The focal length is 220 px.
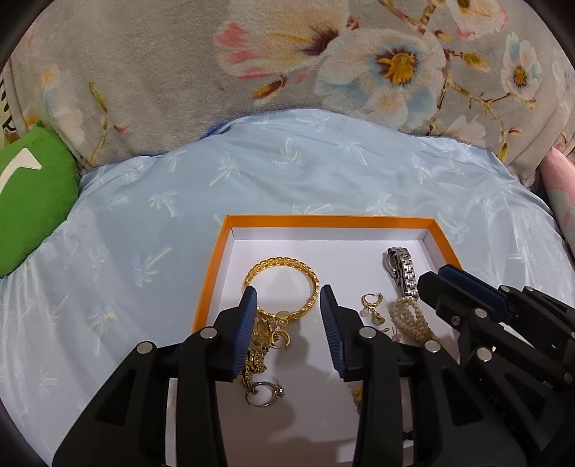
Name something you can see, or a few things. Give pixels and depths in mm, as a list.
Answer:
- orange-rimmed tray (216, 259): 166 mm

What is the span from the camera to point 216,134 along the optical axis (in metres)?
0.321

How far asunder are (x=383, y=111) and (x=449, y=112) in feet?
0.472

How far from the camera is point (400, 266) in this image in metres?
0.172

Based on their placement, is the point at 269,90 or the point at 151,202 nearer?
the point at 151,202

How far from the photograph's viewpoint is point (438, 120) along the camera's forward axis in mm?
300

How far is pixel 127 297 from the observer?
158 mm

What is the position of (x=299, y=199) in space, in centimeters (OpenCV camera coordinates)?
(1.3, -3.7, 24.4)

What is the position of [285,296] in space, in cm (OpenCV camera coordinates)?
(-0.1, 5.0, 16.9)

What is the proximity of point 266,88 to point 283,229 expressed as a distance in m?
0.220

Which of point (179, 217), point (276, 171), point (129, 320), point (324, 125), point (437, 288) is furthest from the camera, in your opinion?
point (324, 125)

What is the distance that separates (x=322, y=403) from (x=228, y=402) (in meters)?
0.061

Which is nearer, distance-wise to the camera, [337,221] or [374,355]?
[374,355]

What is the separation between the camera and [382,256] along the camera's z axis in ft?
0.640

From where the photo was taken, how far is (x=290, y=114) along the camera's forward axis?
0.298 metres

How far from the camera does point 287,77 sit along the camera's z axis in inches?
10.17

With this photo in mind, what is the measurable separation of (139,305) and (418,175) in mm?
346

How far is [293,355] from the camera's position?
136 mm
